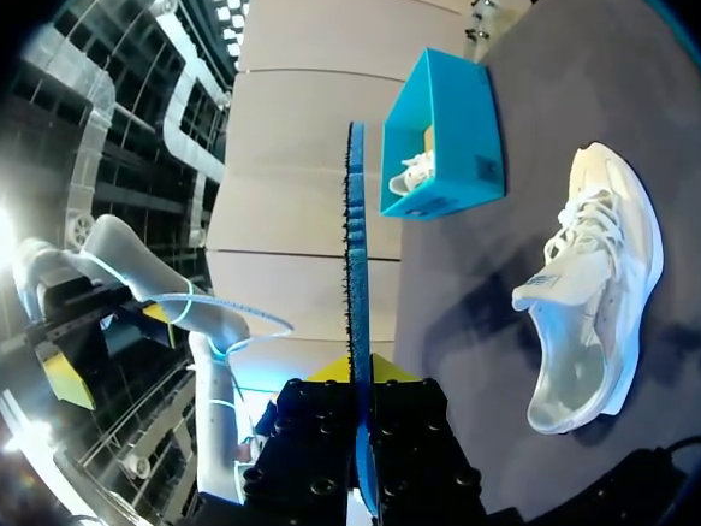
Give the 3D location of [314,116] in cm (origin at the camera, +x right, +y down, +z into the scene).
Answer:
(-27.7, -107.5, 162.8)

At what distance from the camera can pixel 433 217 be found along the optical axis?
2.082 ft

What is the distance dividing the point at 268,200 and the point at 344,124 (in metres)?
0.780

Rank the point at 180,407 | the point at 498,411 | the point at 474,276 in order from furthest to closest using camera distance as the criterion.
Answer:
the point at 180,407 > the point at 474,276 > the point at 498,411

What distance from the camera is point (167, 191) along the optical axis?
4.568m

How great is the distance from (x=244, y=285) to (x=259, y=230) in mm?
417

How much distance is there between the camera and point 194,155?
16.008 ft

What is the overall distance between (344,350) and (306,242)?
0.968 meters

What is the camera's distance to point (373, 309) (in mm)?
1847

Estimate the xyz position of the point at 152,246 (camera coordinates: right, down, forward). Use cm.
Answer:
(-446.7, -37.0, 439.8)

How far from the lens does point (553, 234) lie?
0.259 meters

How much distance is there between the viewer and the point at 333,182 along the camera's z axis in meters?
1.758

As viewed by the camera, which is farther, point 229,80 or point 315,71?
point 229,80

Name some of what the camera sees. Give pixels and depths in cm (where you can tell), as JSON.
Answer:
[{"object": "dark tabletop", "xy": [587, 100]}, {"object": "white shoe", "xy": [594, 291]}, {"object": "insole", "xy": [356, 242]}, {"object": "teal shoebox", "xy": [449, 134], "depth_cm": 34.9}]

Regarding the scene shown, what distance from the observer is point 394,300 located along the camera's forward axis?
182.5 centimetres

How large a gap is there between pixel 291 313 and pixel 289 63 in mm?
1924

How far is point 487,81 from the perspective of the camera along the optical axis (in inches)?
14.10

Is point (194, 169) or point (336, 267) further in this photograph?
point (194, 169)
